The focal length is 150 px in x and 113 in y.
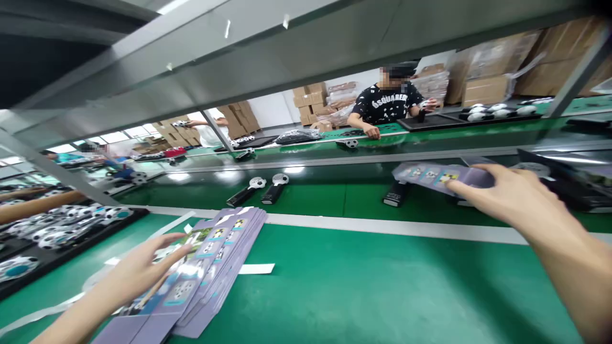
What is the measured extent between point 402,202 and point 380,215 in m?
0.079

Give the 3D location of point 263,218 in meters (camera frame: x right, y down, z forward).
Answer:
(-0.132, 0.180, 0.414)

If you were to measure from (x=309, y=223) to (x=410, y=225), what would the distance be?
219 mm

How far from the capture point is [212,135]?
181.1 cm

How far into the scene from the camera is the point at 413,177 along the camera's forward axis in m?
0.345

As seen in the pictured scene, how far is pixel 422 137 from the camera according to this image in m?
1.145

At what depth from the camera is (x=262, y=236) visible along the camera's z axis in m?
0.372

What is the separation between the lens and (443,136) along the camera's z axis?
40.09 inches

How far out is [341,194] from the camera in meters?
0.473

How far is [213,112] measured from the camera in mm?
1661

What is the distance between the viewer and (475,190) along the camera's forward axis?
0.666 feet

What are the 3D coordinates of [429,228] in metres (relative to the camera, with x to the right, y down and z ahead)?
(0.234, 0.154, 0.292)

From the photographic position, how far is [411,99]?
119.9 centimetres

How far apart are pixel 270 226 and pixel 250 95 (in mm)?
1170

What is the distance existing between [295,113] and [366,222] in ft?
21.286

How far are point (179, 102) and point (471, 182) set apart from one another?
1.807 meters

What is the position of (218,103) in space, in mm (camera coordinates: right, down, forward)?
(-690, -647, 1106)
